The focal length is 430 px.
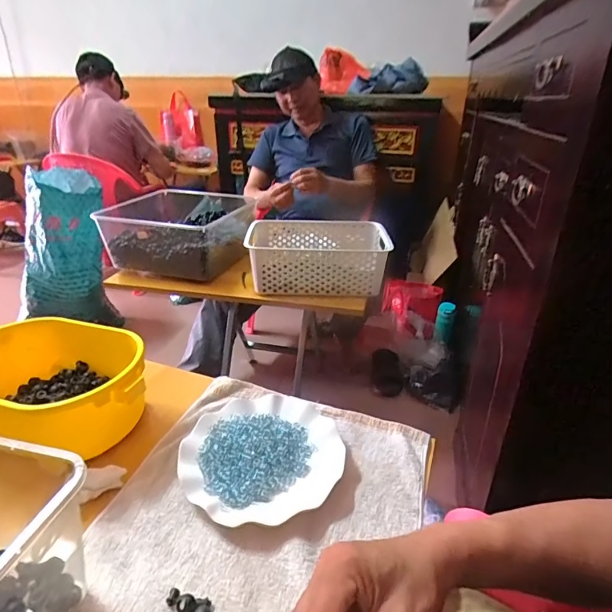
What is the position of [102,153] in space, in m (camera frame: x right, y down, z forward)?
(-0.929, -0.697, 1.945)

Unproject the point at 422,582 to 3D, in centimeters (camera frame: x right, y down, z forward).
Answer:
(7.7, 18.4, 28.4)

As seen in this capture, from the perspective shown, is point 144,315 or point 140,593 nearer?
point 140,593

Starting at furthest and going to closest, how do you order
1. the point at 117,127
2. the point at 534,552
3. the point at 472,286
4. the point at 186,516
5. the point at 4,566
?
1. the point at 117,127
2. the point at 472,286
3. the point at 186,516
4. the point at 534,552
5. the point at 4,566

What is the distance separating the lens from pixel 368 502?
0.462m

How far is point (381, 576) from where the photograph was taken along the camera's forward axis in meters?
0.278

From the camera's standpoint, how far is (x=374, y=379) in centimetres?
142.4

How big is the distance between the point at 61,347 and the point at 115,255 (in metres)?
0.446

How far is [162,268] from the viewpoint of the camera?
0.991m

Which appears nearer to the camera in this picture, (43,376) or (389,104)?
(43,376)

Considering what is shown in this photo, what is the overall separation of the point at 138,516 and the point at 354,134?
156.8 cm

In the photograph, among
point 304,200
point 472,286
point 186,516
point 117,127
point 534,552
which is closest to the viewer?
point 534,552

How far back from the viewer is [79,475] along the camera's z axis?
0.306 m

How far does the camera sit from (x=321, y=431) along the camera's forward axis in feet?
1.781

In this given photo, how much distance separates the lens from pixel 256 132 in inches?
71.43

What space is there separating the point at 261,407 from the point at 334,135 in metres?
1.405

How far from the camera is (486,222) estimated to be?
121.5 cm

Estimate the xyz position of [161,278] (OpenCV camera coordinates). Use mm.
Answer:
(-338, -65, 1000)

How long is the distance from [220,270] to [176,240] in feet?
0.622

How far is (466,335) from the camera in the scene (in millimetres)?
1480

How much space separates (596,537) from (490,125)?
3.677 ft

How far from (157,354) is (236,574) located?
1.670 metres

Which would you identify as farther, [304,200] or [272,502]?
[304,200]
